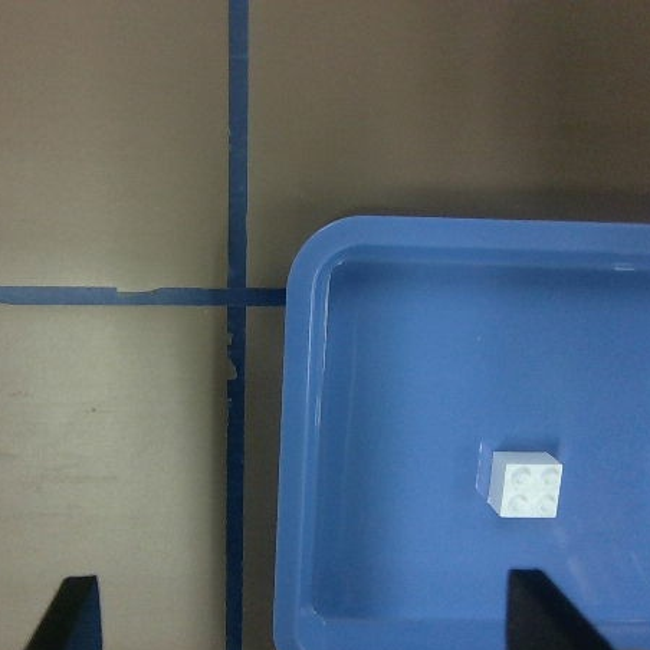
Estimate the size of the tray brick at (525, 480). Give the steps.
True size ≈ 3.6 cm
Opposite edges: (525, 452), (525, 518)
Apparent size = 518 - 452 = 66 px
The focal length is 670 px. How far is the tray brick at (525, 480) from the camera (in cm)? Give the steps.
Distance = focal length × true size / apparent size = 670 × 3.6 / 66 = 36.5 cm
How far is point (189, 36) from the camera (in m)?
0.33
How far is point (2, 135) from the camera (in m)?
0.34
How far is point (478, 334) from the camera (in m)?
0.37
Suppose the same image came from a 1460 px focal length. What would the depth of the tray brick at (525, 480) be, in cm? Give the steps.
Distance = focal length × true size / apparent size = 1460 × 3.6 / 66 = 79.6 cm
